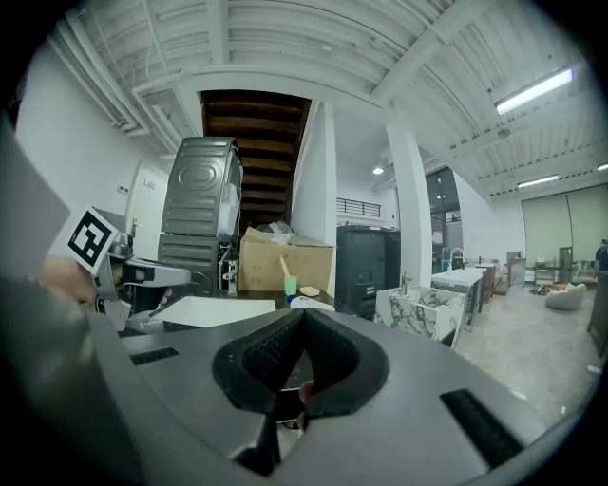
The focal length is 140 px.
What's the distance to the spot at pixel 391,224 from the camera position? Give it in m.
5.021 m

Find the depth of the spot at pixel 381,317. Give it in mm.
856 mm

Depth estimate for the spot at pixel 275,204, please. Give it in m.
2.697 m

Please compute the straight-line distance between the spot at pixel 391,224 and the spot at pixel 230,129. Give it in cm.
563.8 cm

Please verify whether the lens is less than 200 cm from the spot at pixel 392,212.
No

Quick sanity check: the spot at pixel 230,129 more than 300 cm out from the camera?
No

